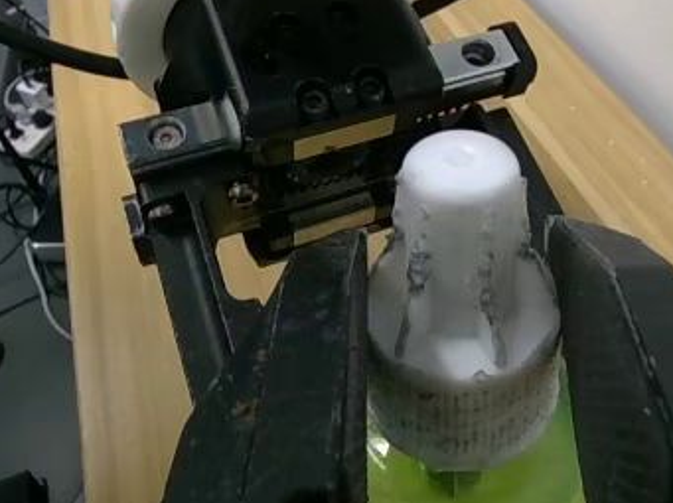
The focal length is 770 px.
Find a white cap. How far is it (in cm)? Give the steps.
Position in the image: (462, 306)
Opposite edges: (463, 131), (463, 468)
Size in pixels = 468 - 131 = 337 px
Physical size ≈ 4.3 cm
Depth = focal length * physical size / size in pixels = 770 * 4.3 / 337 = 9.8 cm
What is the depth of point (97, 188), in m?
0.40
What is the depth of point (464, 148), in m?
0.09
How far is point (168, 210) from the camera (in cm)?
13.2
